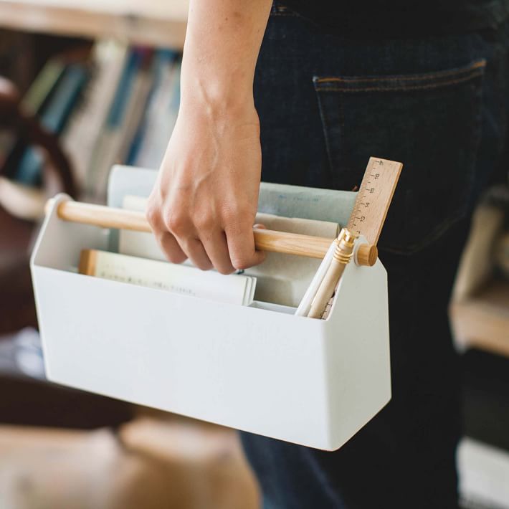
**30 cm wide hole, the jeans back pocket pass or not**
Yes

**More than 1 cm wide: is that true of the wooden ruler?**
Yes

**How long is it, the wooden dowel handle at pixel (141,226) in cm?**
Around 24.6 cm

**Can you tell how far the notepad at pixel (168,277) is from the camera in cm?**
Around 69.3 cm

